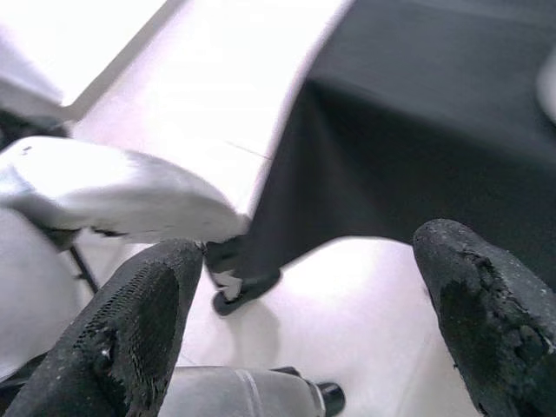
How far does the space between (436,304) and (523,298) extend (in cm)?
2.7

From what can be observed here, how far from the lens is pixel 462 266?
7.5 centimetres

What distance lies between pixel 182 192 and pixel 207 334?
2.011ft

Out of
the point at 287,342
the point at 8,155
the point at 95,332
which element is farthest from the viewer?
the point at 287,342

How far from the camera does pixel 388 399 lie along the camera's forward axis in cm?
73.3

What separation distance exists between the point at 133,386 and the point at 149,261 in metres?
0.03

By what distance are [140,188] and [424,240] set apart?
0.27m

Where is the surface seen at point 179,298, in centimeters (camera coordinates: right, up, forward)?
(-2.4, -2.2, 8.4)

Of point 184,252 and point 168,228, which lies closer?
point 184,252

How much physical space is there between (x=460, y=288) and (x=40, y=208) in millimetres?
290

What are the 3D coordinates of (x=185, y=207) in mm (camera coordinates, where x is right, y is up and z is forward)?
(-97, -2, 360)

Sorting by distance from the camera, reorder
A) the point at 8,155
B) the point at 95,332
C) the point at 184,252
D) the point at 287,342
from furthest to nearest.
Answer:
the point at 287,342 → the point at 8,155 → the point at 184,252 → the point at 95,332

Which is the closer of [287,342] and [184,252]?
[184,252]

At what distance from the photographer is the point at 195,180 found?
381 mm

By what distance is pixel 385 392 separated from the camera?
73.9cm

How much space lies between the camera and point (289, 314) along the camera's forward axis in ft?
2.77

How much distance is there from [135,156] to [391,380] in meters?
0.70

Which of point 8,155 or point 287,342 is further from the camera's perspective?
point 287,342

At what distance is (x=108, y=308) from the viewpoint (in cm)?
6.4

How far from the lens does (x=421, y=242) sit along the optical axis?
0.309 feet

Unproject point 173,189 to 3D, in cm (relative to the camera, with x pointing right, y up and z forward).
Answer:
(-10.2, 1.5, 33.6)

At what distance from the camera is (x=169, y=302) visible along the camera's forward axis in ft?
0.26

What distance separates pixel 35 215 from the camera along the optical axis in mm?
267
